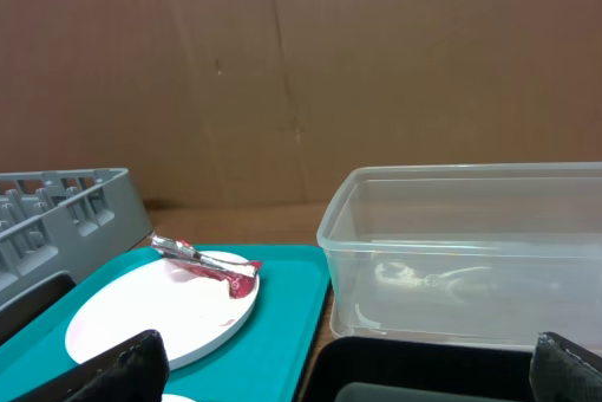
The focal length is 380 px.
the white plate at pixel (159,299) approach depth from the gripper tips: 27.6 cm
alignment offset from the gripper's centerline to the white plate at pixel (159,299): Left: 21.3 cm, down: 19.8 cm
